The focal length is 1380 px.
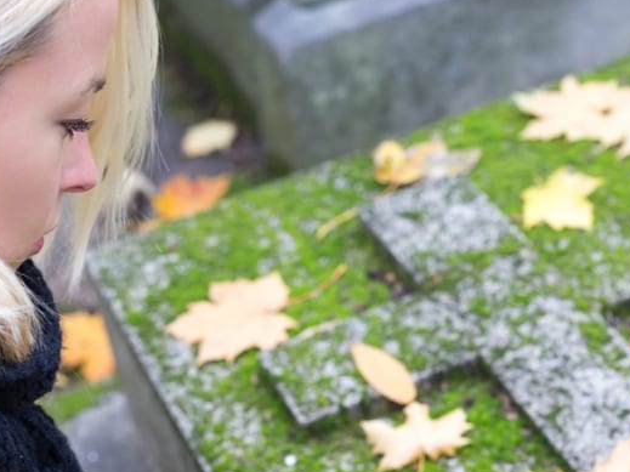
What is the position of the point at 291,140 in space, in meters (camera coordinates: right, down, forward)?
(-0.06, -0.25, 3.65)

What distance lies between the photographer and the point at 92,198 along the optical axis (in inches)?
69.4

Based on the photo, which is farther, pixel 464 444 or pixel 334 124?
pixel 334 124

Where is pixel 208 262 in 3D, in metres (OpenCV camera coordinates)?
(-0.21, 0.05, 2.71)

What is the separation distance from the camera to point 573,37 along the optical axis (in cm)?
362

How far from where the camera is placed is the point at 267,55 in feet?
11.6

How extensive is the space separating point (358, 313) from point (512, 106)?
71cm

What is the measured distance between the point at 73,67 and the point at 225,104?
3.00 m

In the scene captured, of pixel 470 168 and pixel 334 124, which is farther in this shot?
pixel 334 124

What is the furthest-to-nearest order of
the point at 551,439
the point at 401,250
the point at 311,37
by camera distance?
the point at 311,37, the point at 401,250, the point at 551,439

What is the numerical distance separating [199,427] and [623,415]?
700 millimetres

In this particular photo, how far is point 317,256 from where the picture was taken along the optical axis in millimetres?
2674

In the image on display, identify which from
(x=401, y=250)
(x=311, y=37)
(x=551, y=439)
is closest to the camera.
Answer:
(x=551, y=439)

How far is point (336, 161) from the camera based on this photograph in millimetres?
2931

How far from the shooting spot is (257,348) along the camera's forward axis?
248cm

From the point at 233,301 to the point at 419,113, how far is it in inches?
48.6

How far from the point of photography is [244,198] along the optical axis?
2.90 metres

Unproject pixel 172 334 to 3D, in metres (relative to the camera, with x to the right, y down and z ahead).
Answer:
(-0.26, 0.18, 2.53)

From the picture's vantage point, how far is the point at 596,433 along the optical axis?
84.0 inches

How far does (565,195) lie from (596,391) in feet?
1.83

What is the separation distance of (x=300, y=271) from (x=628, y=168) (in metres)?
0.69

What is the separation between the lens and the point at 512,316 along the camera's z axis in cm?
239
